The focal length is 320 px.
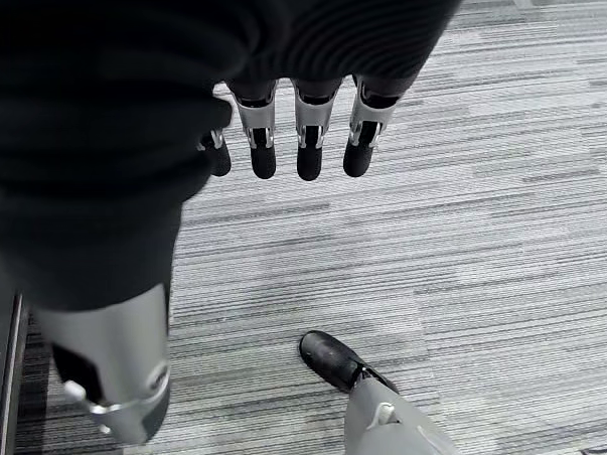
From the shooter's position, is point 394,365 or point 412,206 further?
point 412,206

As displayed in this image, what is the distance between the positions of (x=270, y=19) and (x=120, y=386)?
78 millimetres

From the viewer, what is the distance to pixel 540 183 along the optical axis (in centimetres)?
68.8

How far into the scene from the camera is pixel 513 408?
1.766ft

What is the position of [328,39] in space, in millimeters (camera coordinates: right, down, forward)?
(5, -39, 68)

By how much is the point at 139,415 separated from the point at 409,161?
70.4cm

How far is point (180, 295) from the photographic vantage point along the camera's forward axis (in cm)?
59.0

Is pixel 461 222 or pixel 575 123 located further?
pixel 575 123

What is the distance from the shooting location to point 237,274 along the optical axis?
1.989 ft

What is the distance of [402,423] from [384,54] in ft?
0.995

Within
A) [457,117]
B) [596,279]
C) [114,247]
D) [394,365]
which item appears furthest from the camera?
[457,117]

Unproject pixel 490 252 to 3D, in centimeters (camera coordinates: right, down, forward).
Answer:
(35.5, 4.8, 63.4)

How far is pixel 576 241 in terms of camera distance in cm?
64.7

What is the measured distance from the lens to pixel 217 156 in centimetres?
13.0

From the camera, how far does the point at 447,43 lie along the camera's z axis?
2.680ft

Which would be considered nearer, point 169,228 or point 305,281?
point 169,228

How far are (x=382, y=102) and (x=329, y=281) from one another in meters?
0.507

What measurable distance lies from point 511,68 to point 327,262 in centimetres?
64.3

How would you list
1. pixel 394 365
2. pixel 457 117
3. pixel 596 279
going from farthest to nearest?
pixel 457 117, pixel 596 279, pixel 394 365

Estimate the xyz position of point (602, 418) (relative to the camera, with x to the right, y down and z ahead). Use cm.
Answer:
(49.2, 31.4, 53.6)

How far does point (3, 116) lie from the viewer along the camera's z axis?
37 mm

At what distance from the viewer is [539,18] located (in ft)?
2.801

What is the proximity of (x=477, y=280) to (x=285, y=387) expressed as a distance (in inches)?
15.82
